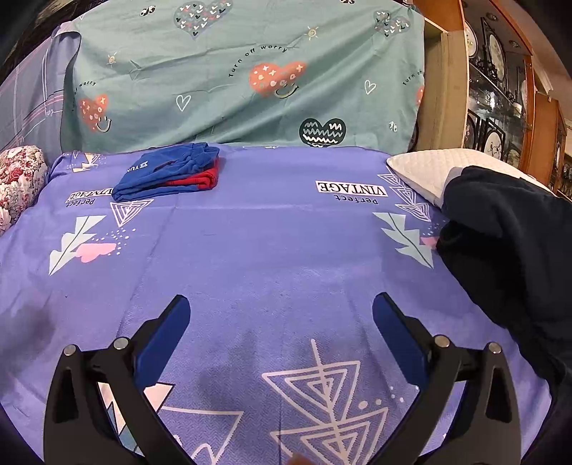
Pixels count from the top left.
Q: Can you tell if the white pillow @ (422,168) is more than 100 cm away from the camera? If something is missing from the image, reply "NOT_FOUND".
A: no
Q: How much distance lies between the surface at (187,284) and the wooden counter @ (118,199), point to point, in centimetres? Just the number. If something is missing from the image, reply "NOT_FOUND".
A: NOT_FOUND
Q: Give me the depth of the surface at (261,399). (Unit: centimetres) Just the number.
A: 13.5
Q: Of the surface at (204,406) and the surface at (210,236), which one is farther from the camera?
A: surface at (210,236)
